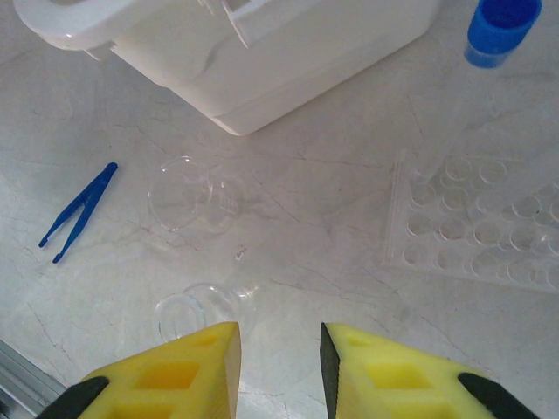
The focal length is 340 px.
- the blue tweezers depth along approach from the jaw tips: 22.3 cm
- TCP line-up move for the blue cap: right by 6.0 cm, then up by 7.8 cm
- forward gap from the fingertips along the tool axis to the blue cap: 3.8 cm
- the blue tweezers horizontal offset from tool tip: left by 17.5 cm
